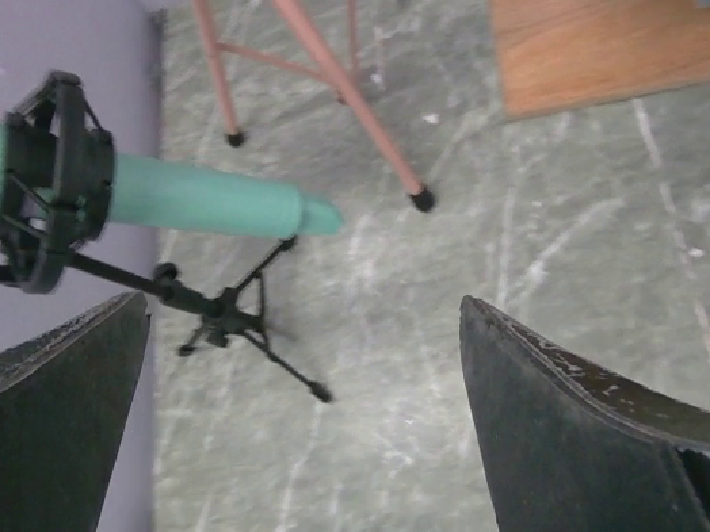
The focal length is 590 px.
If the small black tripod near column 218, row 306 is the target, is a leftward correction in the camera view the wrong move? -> no
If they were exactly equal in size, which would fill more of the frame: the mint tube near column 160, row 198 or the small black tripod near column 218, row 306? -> the mint tube
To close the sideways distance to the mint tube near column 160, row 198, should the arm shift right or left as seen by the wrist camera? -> left
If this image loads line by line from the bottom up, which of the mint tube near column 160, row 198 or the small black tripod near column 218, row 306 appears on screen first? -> the small black tripod
